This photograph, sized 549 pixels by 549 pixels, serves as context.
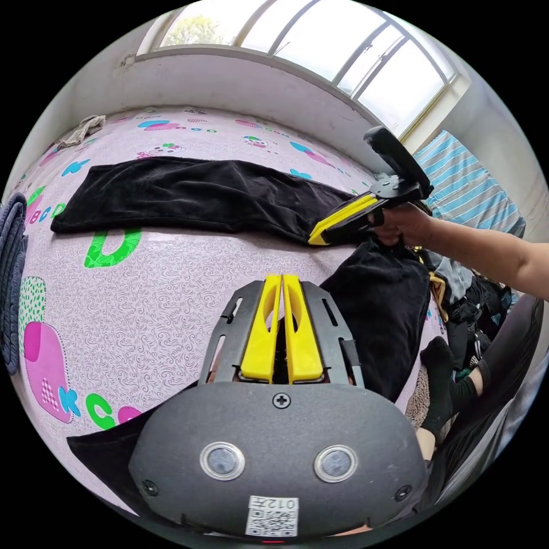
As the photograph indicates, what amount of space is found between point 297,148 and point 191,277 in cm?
73.5

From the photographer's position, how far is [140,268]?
138 millimetres

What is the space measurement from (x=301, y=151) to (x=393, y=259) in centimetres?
58.0

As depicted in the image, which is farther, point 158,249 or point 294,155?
point 294,155

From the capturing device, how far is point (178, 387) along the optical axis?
106mm

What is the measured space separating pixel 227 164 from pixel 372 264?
0.35 metres

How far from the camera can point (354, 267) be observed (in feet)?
0.87

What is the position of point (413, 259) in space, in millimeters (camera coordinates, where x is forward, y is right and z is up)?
(437, 483, 64)

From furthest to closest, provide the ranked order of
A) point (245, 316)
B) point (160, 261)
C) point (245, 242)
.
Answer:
point (245, 242) > point (160, 261) > point (245, 316)

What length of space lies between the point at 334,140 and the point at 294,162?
0.94 m

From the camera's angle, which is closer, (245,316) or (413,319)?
(245,316)

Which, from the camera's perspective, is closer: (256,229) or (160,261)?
(160,261)

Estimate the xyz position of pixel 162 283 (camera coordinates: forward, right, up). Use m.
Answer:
(0.142, -0.119, -0.006)

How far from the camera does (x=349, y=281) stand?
0.798 ft

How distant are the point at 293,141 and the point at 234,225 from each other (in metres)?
0.75

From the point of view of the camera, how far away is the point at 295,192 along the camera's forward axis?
327 mm

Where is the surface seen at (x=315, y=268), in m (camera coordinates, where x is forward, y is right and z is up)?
(0.241, 0.061, 0.015)

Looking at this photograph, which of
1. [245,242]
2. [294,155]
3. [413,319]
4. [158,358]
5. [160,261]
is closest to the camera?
[158,358]

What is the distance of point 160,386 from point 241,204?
0.24 meters

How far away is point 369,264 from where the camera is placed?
0.30 m

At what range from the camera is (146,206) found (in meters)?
0.16

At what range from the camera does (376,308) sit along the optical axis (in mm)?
247

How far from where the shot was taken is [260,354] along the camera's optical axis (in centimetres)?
6.8
